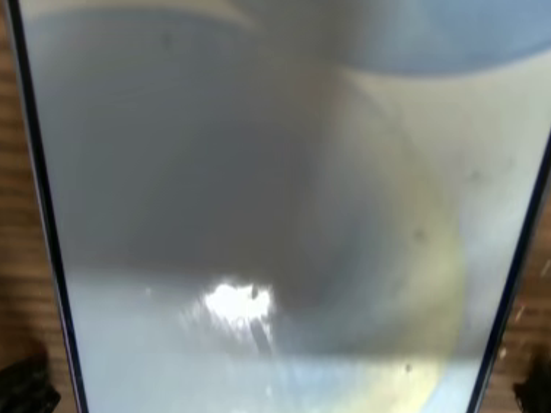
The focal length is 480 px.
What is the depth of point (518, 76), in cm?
7.0
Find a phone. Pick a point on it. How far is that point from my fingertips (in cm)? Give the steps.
Where the fingertips would meet: pixel (269, 387), depth: about 9.5 cm
Phone: pixel (296, 110), depth: about 7.1 cm
Forward = object depth - fingertip depth = 7.1 - 9.5 = -2.4 cm
Right of the fingertips: about 0.4 cm
Down from the fingertips: about -5.0 cm
Total distance = sqrt(forward^2 + right^2 + down^2) = sqrt((-2.4)^2 + 0.4^2 + (-5.0)^2) = 5.6 cm
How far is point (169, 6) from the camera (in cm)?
6.5
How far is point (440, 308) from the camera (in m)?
0.088
